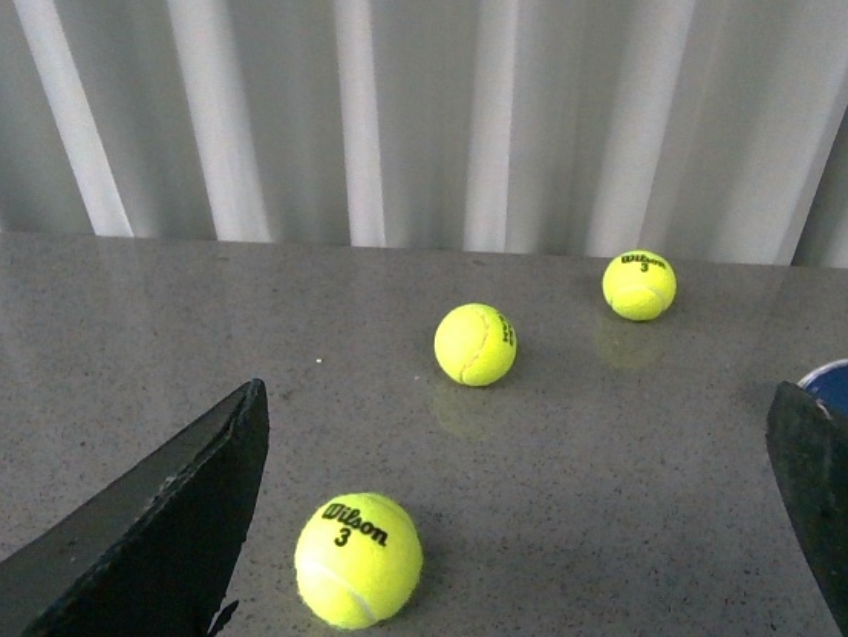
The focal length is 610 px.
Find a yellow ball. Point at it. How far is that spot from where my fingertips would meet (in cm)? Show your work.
Where the fingertips would meet: pixel (510, 407), depth ≈ 10.2 cm
Yellow ball: pixel (357, 553), depth ≈ 31.1 cm
Ahead = object depth − fingertip depth = 31.1 − 10.2 = 20.9 cm
Right of the fingertips ≈ -6.0 cm
Down from the fingertips ≈ 11.9 cm
Distance = √(ahead² + right² + down²) = √(20.9² + (-6.0)² + 11.9²) = 24.8 cm
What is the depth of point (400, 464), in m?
0.435
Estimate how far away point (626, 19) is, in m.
0.590
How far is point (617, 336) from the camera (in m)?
0.586
